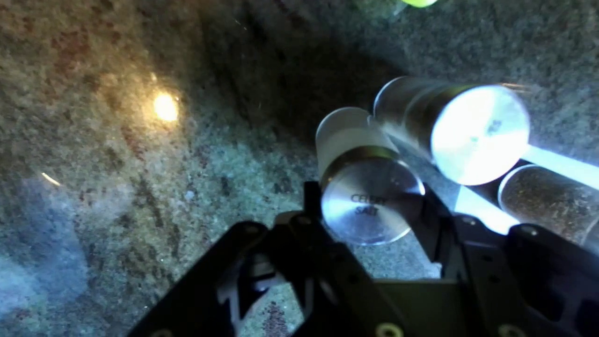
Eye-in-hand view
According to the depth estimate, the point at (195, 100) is 226 mm from the camera.
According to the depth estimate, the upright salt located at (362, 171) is 141 mm from the camera.
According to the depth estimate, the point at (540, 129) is 257 mm from the camera.
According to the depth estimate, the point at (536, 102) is 250 mm from the camera.
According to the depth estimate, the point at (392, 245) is 269 mm from the camera.
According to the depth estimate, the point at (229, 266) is 100 mm from the camera.
